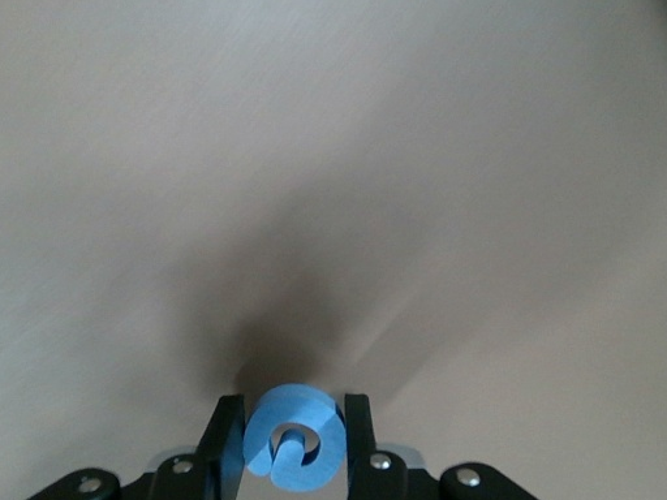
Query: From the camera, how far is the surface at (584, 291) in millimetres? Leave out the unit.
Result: 173
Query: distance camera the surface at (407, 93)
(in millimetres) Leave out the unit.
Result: 149
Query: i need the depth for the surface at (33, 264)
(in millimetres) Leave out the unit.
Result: 142
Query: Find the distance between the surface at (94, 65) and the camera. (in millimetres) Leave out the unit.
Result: 133
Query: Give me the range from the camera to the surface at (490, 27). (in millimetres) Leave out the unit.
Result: 149
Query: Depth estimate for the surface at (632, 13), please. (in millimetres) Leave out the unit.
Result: 154
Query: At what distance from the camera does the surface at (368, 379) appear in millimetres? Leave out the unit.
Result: 167
